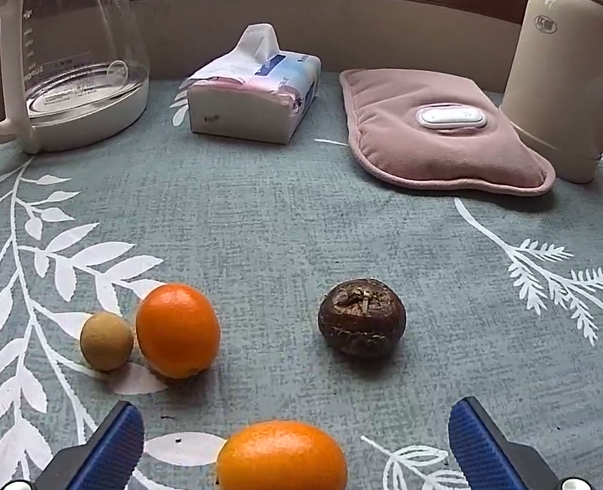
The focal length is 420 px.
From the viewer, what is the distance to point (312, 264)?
0.234m

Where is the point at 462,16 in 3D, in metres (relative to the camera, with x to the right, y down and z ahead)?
(0.226, -0.330, 0.502)

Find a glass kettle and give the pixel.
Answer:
(61, 48)

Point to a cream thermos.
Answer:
(573, 55)

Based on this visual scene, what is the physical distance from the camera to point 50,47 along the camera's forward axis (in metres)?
0.305

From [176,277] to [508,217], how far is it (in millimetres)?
228

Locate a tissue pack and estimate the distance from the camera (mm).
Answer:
(256, 85), 323 mm

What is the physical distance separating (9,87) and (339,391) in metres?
0.365

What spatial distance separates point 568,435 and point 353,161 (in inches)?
9.68

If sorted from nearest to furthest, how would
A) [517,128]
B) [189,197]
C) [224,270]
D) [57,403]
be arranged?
[57,403] → [224,270] → [189,197] → [517,128]

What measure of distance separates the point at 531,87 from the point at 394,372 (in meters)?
0.317

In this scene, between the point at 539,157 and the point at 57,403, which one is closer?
the point at 57,403

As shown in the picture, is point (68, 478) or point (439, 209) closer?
point (68, 478)

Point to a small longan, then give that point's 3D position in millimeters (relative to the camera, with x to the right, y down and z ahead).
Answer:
[105,341], at (-85, 40, 166)

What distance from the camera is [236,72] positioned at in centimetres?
33.7

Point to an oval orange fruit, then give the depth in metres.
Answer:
[281,472], 0.116 metres

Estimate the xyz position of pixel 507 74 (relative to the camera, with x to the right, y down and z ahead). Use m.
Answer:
(0.315, -0.270, 0.557)

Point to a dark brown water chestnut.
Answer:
[361,318]

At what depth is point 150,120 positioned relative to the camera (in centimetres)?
38.5

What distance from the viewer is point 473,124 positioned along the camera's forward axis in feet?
1.043

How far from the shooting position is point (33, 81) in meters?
0.318

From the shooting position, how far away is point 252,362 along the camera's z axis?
18.4 centimetres

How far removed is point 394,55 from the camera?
534mm
